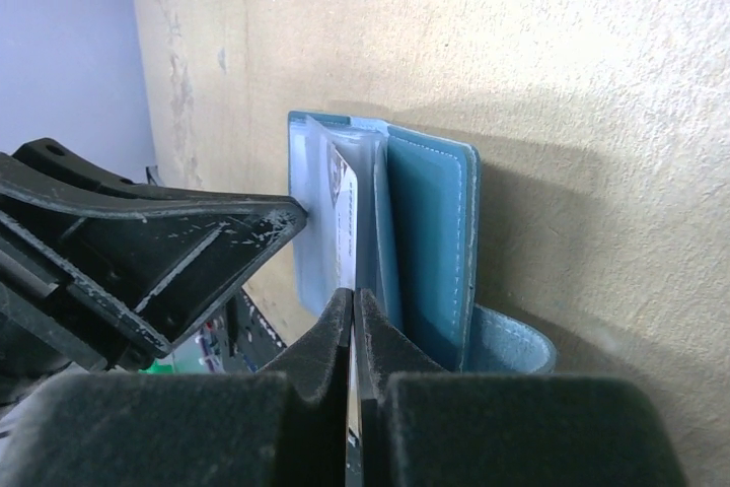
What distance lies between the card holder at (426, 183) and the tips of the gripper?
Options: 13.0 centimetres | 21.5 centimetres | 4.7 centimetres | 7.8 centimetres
4.7 centimetres
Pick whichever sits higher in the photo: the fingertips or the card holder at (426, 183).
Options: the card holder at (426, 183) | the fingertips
the card holder at (426, 183)
